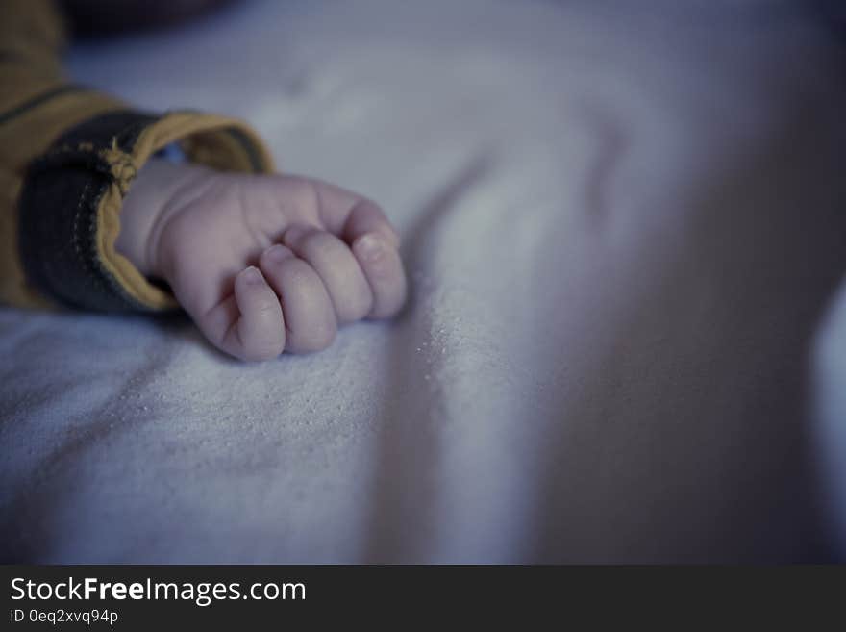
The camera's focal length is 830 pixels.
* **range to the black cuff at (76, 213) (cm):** 19.8
